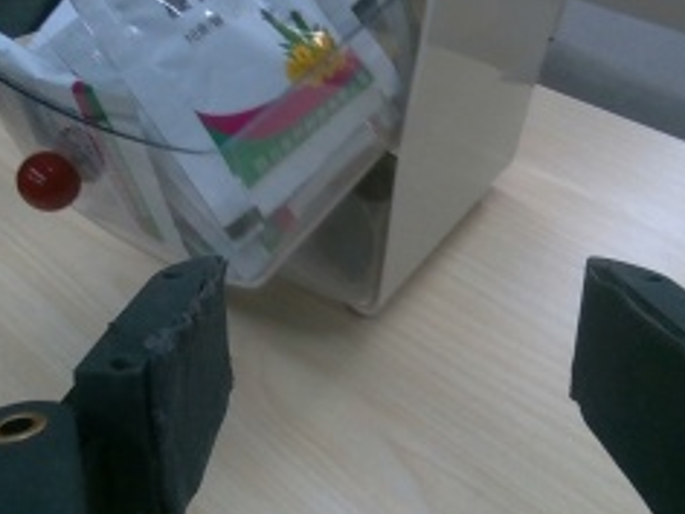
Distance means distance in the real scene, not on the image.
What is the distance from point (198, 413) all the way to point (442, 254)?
10.56 inches

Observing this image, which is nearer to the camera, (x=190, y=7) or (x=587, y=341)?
(x=587, y=341)

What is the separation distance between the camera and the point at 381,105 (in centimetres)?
20.7

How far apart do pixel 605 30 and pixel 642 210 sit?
74.66 inches

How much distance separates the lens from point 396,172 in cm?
22.8

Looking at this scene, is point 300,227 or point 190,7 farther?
point 300,227

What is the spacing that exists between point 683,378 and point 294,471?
194 millimetres

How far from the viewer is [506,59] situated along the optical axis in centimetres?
27.6

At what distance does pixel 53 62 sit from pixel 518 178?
30.0 cm

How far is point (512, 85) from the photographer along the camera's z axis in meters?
0.30

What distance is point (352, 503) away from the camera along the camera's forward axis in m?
0.24

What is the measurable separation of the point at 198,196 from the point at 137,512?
10.2 cm

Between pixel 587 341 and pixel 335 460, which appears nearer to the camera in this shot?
pixel 587 341

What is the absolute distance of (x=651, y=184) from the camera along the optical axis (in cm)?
40.5

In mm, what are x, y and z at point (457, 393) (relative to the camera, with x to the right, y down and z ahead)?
(50, 60, 276)

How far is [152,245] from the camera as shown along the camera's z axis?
196 millimetres

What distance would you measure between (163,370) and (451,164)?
0.732ft

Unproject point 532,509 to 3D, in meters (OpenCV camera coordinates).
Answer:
(0.072, 0.096, 0.240)

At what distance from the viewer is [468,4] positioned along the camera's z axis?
21.3 centimetres

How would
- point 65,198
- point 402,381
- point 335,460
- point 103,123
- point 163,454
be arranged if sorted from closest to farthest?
point 163,454 < point 103,123 < point 65,198 < point 335,460 < point 402,381

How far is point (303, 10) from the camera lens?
0.18 meters

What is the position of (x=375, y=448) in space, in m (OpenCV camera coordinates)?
(0.013, 0.077, 0.254)

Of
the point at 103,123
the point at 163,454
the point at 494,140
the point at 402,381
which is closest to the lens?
the point at 163,454
